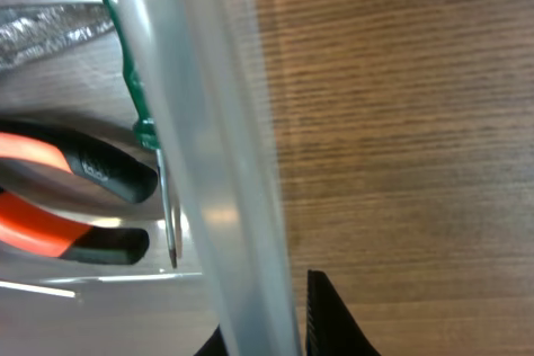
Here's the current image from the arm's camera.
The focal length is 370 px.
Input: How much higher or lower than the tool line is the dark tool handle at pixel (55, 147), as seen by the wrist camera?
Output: up: 0.020 m
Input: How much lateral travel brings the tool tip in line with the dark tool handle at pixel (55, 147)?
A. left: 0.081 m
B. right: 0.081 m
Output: A
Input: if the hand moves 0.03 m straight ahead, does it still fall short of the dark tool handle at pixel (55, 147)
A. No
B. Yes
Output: B
